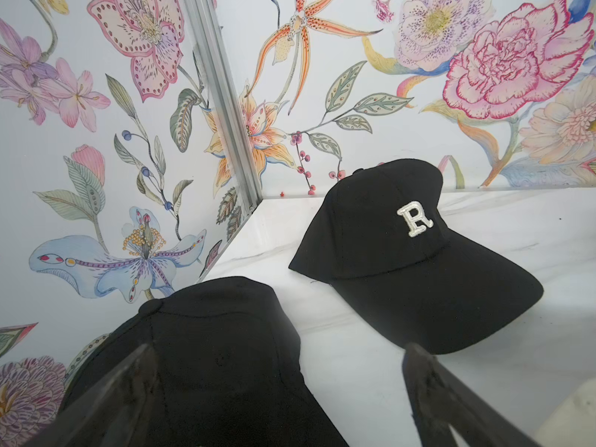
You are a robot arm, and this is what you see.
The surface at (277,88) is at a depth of 45.7 cm.
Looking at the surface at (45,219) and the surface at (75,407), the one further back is the surface at (45,219).
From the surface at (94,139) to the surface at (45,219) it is 9.6 cm.
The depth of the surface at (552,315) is 22.8 cm.
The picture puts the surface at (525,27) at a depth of 34.7 cm.
